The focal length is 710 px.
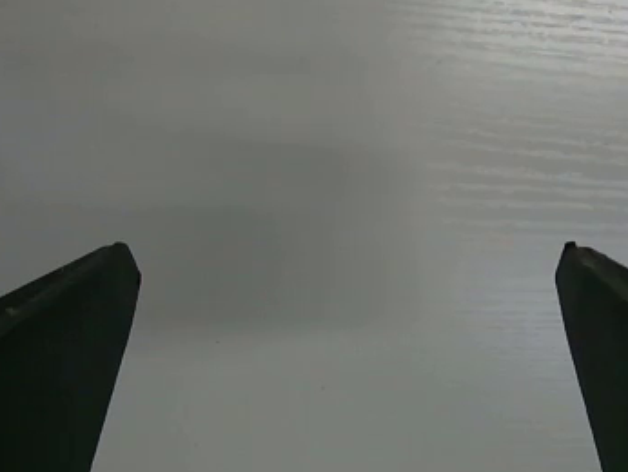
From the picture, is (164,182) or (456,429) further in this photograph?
(456,429)

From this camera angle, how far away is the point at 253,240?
0.241 m

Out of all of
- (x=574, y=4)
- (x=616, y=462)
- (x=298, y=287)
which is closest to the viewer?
(x=616, y=462)

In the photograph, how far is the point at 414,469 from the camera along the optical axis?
0.270 m

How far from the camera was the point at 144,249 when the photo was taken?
24.2cm

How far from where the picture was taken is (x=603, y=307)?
12.0 centimetres

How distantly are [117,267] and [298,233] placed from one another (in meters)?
0.099

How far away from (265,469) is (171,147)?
12.2 cm

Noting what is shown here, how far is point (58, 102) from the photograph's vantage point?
0.226 metres

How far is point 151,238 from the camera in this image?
240 millimetres

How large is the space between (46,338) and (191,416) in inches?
5.97

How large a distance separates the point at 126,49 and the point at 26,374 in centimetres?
13.6

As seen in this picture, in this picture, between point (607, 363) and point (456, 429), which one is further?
point (456, 429)

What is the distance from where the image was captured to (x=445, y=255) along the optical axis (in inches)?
9.57

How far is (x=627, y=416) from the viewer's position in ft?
0.363

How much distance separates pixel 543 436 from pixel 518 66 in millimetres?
138

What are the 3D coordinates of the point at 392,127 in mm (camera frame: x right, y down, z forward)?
(26, -35, 229)

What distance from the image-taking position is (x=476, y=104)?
22.7 centimetres

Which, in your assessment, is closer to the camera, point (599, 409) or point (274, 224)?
point (599, 409)

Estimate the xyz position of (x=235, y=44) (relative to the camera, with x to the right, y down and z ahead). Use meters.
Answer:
(-0.025, -0.060, 0.221)

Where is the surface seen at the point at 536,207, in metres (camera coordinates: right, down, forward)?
(0.076, -0.010, 0.238)

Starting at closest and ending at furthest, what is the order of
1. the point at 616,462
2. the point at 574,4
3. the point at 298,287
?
the point at 616,462
the point at 574,4
the point at 298,287

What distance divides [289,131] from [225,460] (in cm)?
12.2
